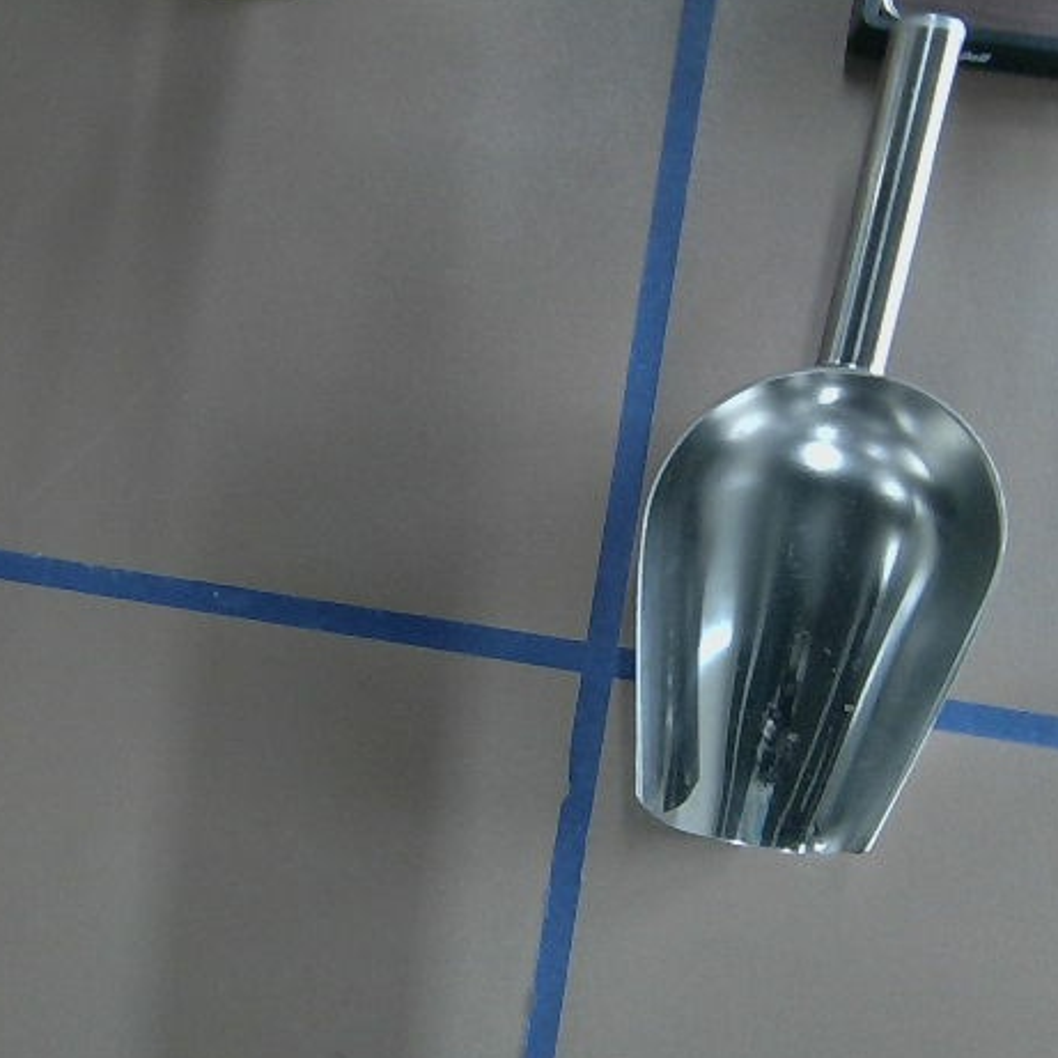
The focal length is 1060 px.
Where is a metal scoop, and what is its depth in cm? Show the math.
Location: (825, 519)
Edges: (740, 393), (1000, 497)
Apparent size = sqrt((1000 - 740)**2 + (497 - 393)**2) = 280 px
True size ~ 7.6 cm
Distance from the camera = focal length * true size / apparent size = 1060 * 7.6 / 280 = 28.8 cm
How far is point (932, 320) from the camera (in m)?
0.333
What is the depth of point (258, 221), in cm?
35.3
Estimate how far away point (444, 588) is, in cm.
34.4
